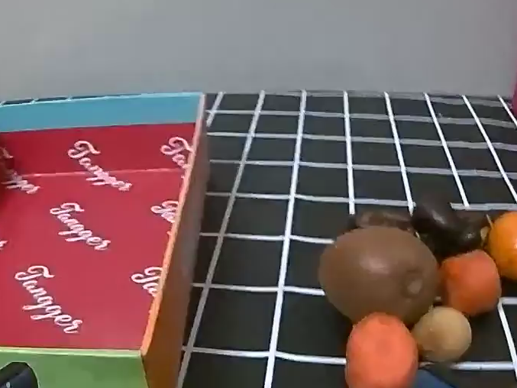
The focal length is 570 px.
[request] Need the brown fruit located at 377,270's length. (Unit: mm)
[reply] 54 millimeters
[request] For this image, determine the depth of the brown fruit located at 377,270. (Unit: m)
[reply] 0.233 meters
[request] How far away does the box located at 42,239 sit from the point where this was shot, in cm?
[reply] 33.7 centimeters
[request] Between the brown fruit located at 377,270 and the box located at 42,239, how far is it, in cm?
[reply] 20.5 centimeters
